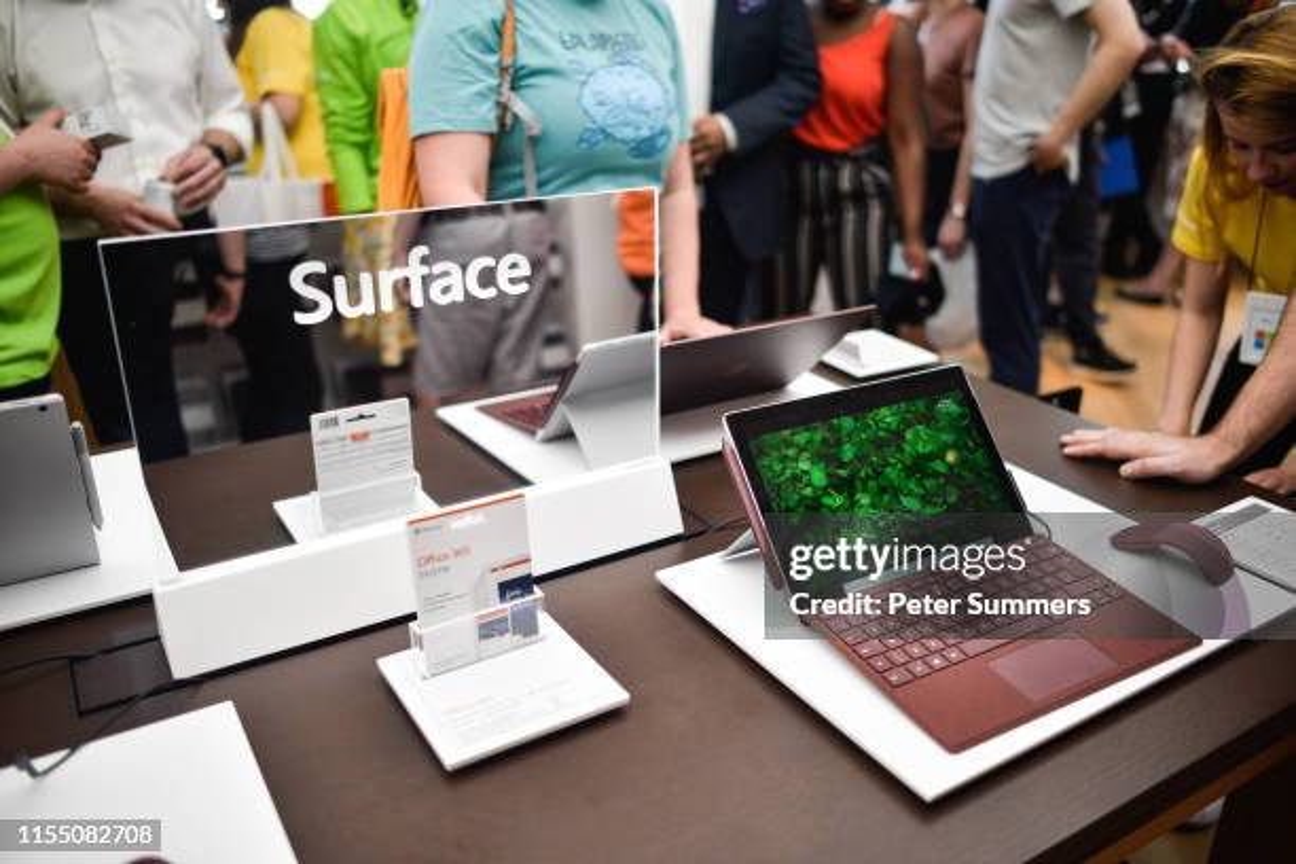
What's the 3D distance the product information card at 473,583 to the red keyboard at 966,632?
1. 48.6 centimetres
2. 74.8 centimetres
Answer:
1. 48.6 centimetres
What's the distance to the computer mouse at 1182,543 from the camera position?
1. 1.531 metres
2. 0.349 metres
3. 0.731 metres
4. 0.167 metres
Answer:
1. 1.531 metres
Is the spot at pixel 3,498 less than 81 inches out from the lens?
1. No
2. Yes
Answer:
2. Yes
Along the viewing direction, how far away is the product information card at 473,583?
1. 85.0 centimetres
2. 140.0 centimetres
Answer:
2. 140.0 centimetres
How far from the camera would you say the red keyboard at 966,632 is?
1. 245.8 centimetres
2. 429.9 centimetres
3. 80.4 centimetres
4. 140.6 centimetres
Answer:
4. 140.6 centimetres
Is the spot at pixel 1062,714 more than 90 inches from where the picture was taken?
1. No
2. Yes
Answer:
1. No
